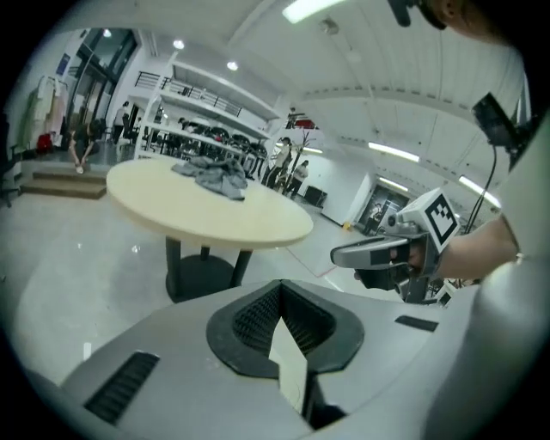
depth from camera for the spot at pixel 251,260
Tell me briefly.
Approximately 131.4 centimeters.
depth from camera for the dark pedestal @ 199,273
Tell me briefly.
Approximately 89.0 centimeters.
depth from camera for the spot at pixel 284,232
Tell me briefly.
Approximately 36.8 centimeters.
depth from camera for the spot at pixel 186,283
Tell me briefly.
Approximately 76.7 centimeters.
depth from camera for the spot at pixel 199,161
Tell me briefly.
Approximately 61.7 centimeters.
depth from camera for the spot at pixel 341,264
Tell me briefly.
Approximately 16.8 centimeters.
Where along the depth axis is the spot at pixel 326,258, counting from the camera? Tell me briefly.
Its depth is about 202.5 centimeters.
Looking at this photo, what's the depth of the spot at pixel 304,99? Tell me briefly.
That's 227.1 centimeters.
